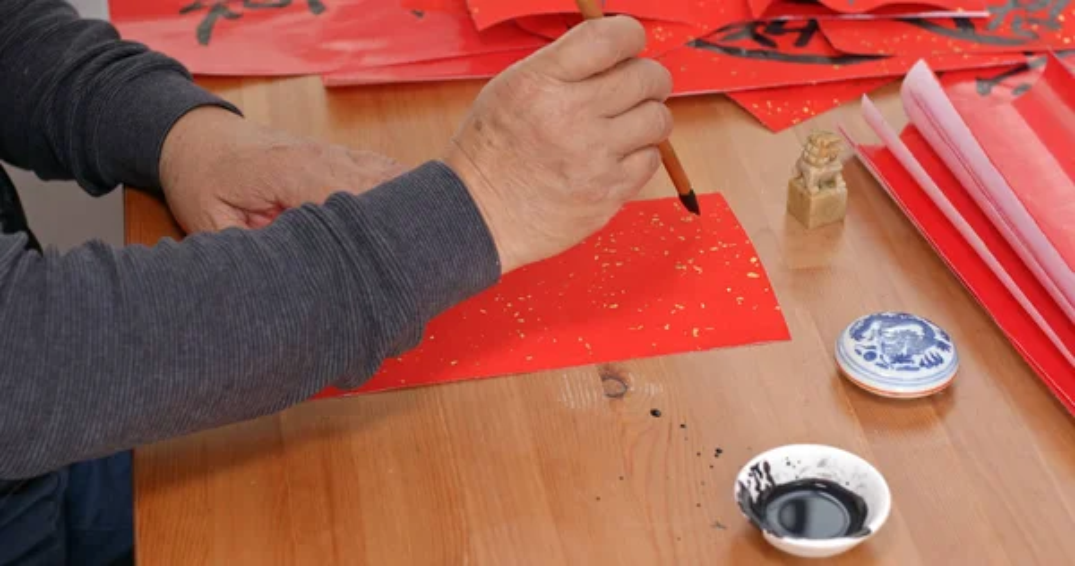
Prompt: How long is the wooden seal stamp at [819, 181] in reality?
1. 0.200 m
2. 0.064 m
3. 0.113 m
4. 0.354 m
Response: 2

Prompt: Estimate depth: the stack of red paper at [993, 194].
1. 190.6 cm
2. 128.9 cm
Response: 2

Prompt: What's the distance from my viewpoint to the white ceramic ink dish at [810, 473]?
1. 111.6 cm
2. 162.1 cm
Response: 1

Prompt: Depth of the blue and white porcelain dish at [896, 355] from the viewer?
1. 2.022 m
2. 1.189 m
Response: 2

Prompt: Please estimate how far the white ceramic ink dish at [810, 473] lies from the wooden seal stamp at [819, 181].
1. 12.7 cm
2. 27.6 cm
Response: 2

